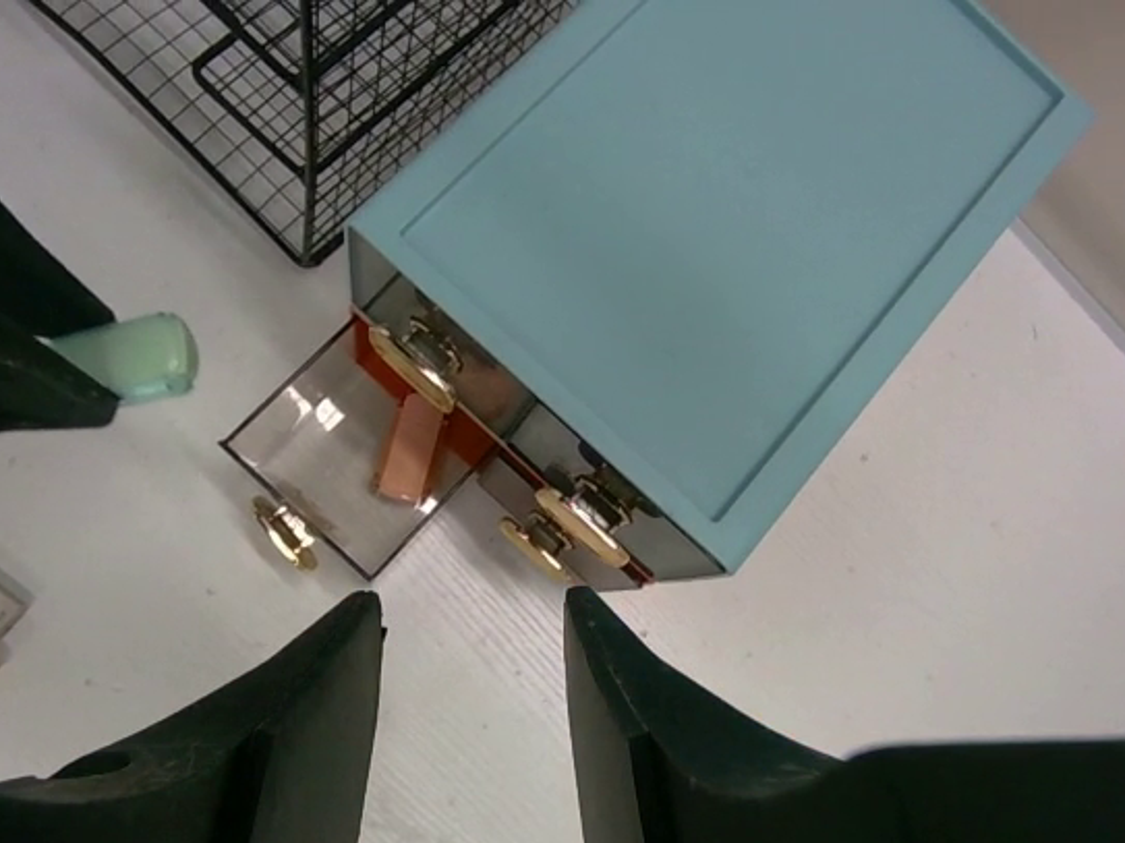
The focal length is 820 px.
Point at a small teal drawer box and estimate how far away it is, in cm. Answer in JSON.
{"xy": [701, 218], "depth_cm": 27.2}
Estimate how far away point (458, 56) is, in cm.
42.2
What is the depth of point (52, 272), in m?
0.230
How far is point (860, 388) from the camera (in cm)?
27.0
